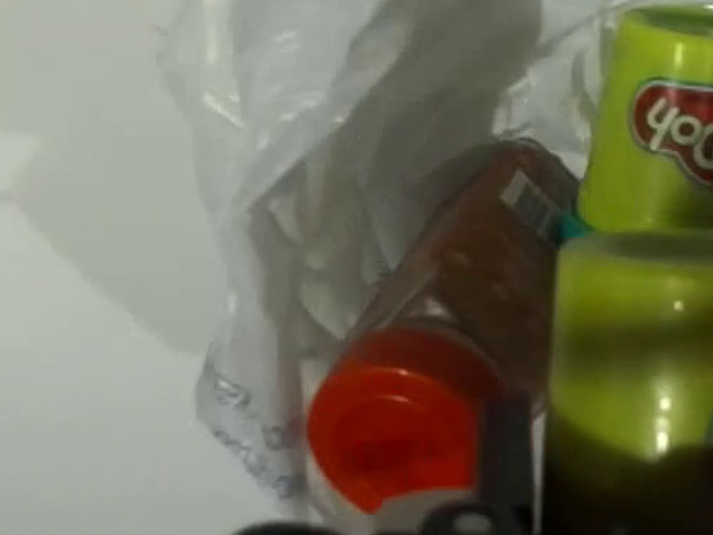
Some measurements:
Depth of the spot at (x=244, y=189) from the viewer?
23.3 centimeters.
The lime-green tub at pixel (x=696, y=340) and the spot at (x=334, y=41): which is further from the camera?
The spot at (x=334, y=41).
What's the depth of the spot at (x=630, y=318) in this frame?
13.7 centimeters.
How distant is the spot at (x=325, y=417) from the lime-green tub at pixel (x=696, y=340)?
12.5 centimeters.
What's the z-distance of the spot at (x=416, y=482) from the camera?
24.5 centimeters.
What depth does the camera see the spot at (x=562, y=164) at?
30.4 centimeters.
